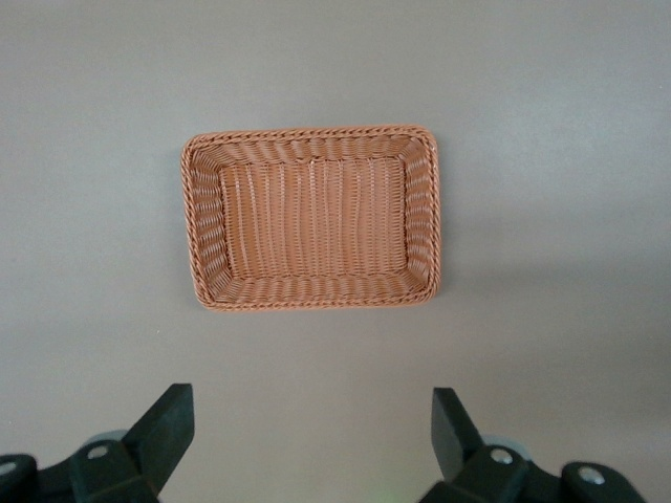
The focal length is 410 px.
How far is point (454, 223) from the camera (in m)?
0.618
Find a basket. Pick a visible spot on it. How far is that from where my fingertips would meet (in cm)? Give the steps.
Where the fingertips would meet: at (313, 409), depth ≈ 16.4 cm
Basket: at (306, 217), depth ≈ 61.1 cm
Ahead = object depth − fingertip depth = 61.1 − 16.4 = 44.7 cm
Right of the fingertips ≈ -3.8 cm
Down from the fingertips ≈ -12.0 cm
Distance = √(ahead² + right² + down²) = √(44.7² + (-3.8)² + (-12.0)²) = 46.4 cm
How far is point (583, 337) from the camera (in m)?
0.642
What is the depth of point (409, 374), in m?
0.652
